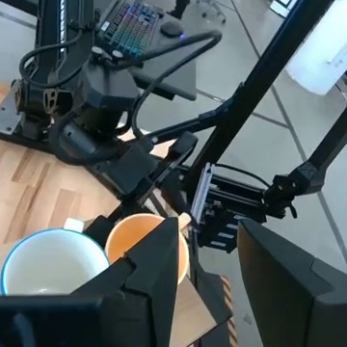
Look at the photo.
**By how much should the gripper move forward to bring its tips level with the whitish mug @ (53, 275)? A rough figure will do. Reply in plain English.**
Roughly 6 inches.

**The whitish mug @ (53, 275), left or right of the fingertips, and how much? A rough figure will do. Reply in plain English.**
For the whitish mug @ (53, 275): 5 inches to the left.

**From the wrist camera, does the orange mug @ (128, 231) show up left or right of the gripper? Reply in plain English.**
I'm going with left.

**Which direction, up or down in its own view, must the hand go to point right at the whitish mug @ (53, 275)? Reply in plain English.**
Go down to aim at the whitish mug @ (53, 275).

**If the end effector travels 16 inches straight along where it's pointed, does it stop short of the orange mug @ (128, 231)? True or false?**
false

